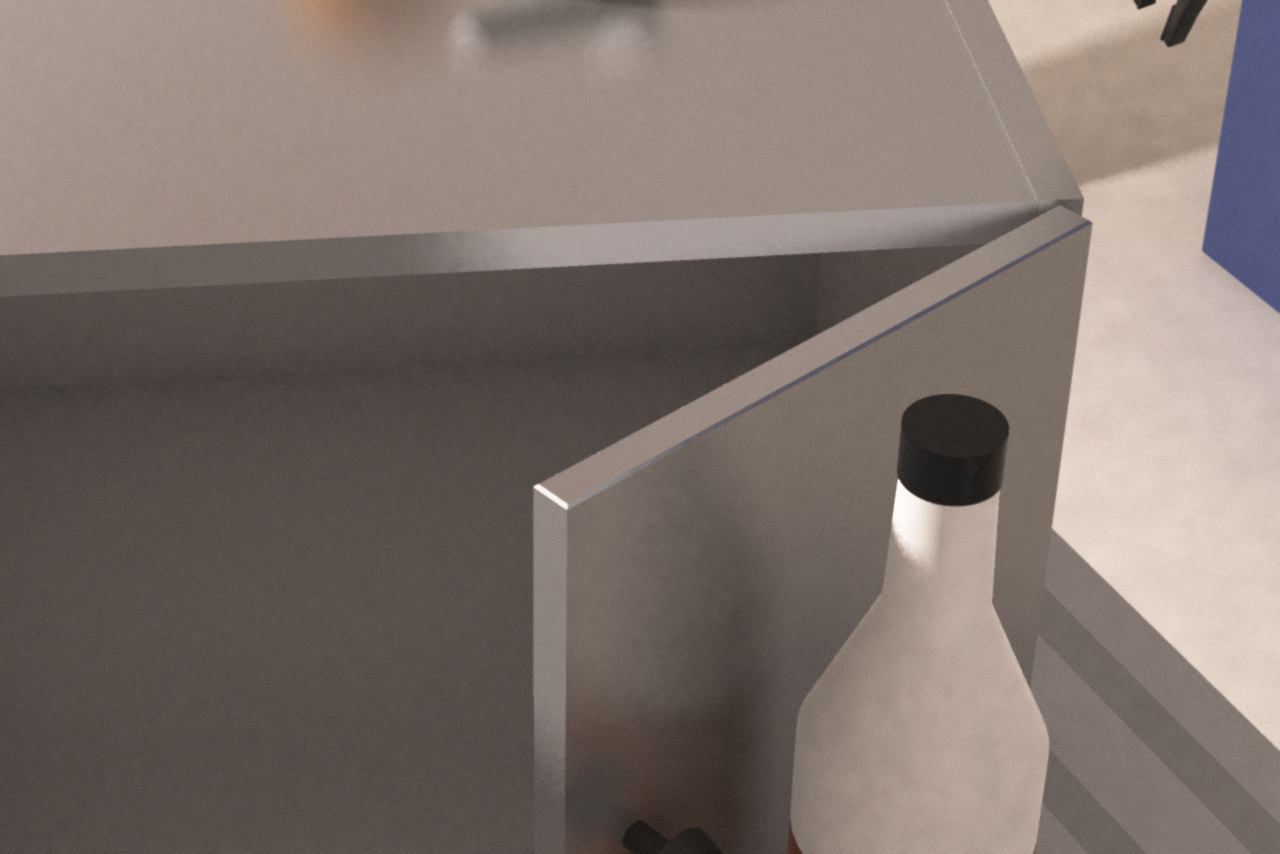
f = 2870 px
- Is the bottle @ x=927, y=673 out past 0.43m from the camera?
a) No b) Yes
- b
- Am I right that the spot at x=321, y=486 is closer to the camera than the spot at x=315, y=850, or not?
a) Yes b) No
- b
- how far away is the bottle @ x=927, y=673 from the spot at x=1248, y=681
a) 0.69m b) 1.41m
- b
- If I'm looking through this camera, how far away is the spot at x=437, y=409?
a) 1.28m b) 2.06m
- a
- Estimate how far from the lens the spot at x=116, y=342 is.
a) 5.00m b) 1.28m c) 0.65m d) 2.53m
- b
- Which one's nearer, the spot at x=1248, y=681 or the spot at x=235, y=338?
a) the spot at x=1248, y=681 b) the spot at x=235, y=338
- b
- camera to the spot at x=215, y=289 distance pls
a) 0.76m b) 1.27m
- b
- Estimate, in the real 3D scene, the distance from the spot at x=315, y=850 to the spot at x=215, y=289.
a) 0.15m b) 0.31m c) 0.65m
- b
